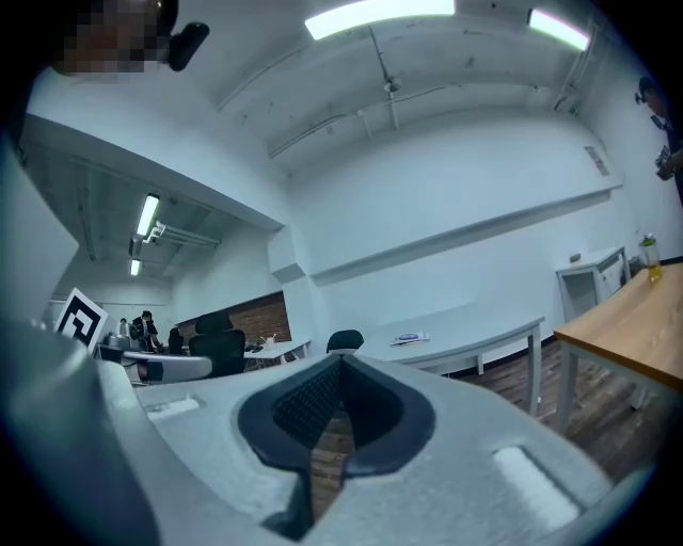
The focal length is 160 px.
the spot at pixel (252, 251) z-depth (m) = 2.32
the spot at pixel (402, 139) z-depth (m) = 1.57
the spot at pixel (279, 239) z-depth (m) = 1.84
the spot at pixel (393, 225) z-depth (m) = 1.53
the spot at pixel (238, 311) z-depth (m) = 2.51
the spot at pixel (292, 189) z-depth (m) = 2.08
